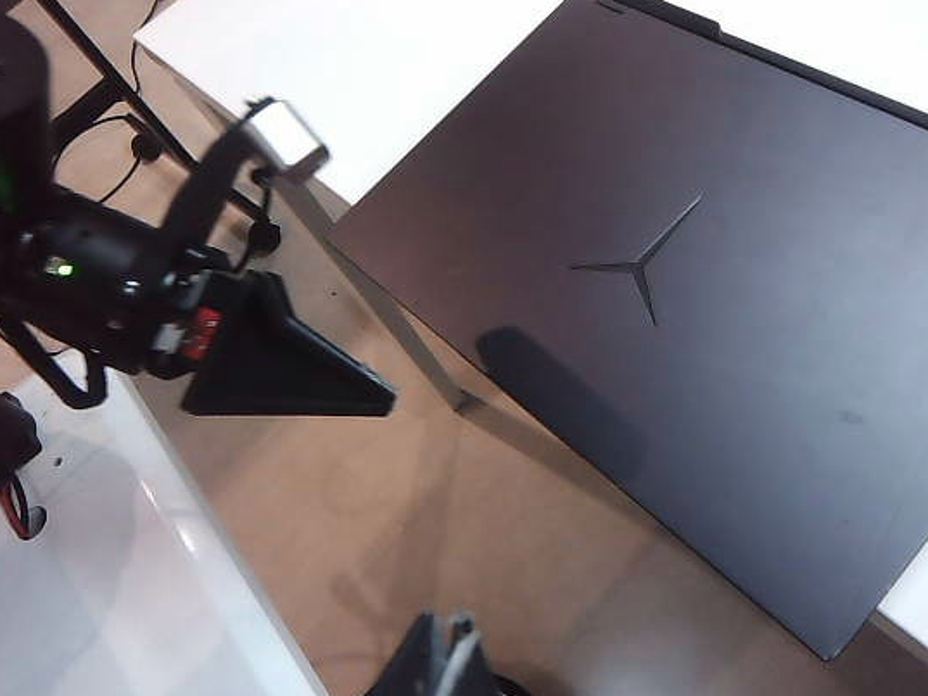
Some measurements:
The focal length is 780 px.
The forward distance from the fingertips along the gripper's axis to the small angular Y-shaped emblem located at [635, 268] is 30 cm.
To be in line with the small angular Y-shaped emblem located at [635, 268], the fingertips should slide 7 cm right.
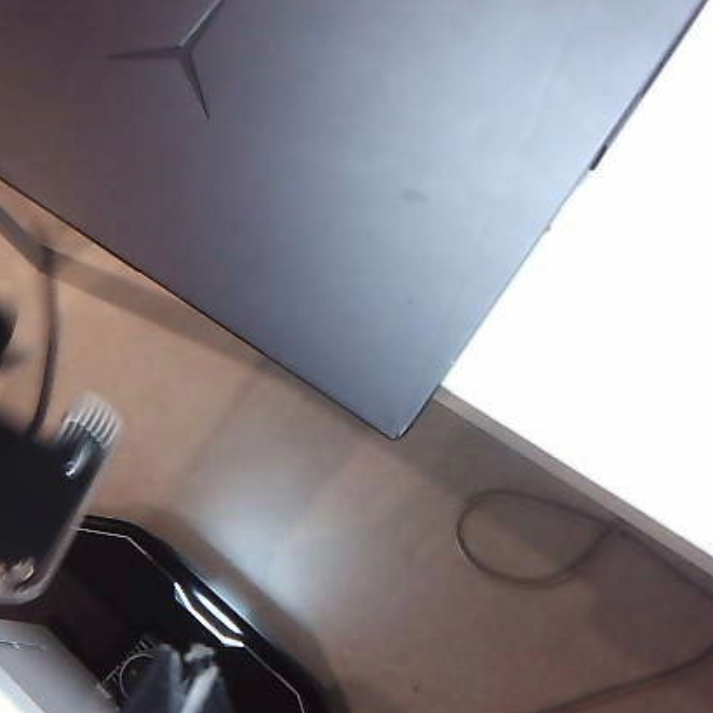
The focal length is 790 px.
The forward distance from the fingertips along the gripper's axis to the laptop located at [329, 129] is 28 cm.
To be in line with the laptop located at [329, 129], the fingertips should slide 4 cm right.
